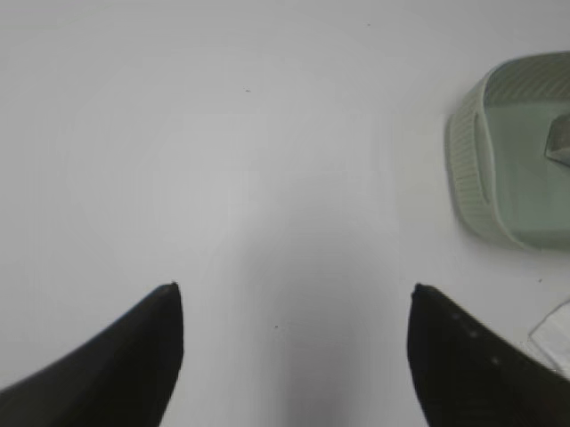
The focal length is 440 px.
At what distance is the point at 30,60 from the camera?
398mm

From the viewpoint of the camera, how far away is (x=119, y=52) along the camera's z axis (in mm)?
400

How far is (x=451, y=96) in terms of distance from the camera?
402 millimetres

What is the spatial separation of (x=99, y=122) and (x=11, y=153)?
0.081 meters

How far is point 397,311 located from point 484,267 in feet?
0.283

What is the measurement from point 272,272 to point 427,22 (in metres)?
0.270

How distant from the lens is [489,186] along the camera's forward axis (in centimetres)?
33.3

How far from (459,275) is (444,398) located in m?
0.316

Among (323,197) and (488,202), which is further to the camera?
(323,197)

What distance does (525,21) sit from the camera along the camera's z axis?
0.410m

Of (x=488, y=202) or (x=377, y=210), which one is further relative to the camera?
(x=377, y=210)

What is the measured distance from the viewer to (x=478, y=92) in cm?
34.8

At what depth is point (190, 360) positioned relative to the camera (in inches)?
14.90

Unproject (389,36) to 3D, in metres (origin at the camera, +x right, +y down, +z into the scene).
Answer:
(0.094, -0.153, 0.406)

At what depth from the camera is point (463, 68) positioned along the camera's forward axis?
40.5cm

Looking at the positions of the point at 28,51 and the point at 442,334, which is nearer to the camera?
the point at 442,334

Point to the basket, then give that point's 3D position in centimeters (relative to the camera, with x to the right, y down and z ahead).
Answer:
[476, 170], at (14.4, -2.3, 33.4)

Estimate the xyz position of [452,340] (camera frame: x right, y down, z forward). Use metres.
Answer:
(0.034, 0.029, 0.091)
